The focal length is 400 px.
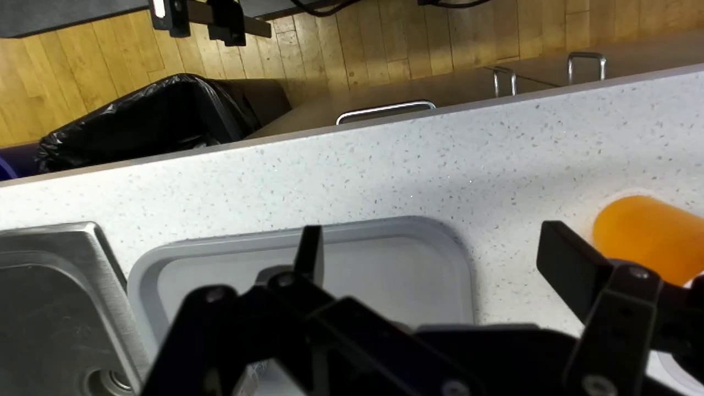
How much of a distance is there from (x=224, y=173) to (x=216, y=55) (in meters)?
0.98

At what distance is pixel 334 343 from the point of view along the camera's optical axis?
0.292 feet

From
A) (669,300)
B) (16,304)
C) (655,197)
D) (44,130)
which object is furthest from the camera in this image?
(44,130)

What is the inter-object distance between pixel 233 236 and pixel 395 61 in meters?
0.91

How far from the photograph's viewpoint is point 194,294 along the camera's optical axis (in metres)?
0.11

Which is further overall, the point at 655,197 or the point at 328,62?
the point at 328,62

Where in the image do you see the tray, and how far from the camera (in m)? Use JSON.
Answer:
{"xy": [385, 270], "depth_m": 0.346}

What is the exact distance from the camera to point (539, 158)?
0.30 metres

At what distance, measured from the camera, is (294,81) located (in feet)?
3.87

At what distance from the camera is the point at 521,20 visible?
106.2cm

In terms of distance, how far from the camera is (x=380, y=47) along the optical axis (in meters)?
1.12

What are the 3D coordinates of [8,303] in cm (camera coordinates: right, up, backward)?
(-34.2, -10.4, -40.1)

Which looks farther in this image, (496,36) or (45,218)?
(496,36)

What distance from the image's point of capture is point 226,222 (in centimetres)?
34.7

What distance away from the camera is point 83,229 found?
1.180 feet

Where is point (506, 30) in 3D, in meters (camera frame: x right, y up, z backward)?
(0.407, 0.449, -1.073)

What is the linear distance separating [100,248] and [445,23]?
1.00m

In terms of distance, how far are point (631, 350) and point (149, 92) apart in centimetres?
79.2
